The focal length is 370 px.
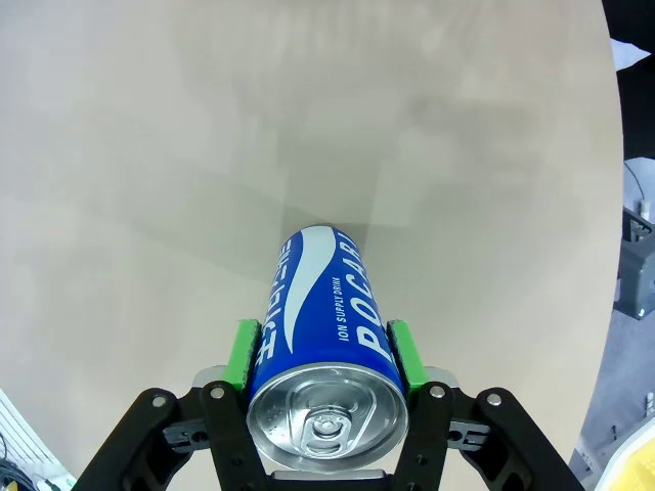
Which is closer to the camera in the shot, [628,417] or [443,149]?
[443,149]

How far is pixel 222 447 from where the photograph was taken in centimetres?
7.6

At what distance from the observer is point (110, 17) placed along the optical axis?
0.16 m

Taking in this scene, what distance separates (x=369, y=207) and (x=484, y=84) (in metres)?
0.11

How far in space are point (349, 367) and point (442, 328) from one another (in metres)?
0.18

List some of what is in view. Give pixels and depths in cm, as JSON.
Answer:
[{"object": "can", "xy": [322, 318], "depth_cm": 11.8}]

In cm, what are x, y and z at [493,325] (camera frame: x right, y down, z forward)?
(12.8, 5.7, 26.6)

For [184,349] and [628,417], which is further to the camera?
[628,417]

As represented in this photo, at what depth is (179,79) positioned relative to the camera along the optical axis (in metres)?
0.18

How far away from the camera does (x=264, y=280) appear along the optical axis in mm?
228

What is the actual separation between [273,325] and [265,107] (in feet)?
0.42

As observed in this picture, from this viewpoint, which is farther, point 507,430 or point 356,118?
point 356,118

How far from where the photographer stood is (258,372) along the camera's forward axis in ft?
0.35

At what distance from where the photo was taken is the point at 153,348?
23.5 centimetres

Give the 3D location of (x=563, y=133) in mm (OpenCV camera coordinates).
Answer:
(167, -86, 217)

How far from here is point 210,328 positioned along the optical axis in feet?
0.77

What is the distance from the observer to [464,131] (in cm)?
21.0

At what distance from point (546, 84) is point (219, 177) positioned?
0.22 metres
